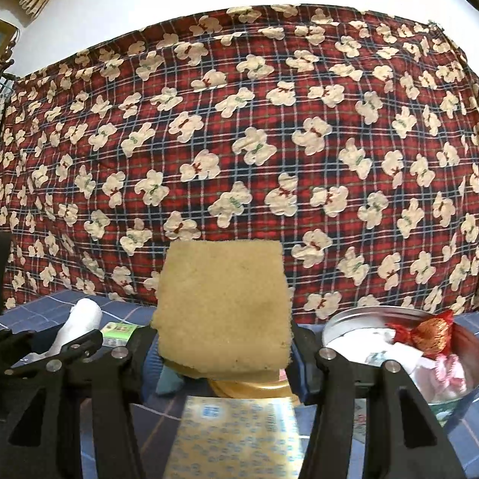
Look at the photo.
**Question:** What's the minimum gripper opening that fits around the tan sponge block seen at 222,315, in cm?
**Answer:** 5.6

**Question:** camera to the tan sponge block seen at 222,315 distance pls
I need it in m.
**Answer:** 0.090

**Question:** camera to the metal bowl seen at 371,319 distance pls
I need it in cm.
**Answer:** 34.2

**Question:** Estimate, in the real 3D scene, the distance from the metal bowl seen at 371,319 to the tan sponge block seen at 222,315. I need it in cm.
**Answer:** 38.2

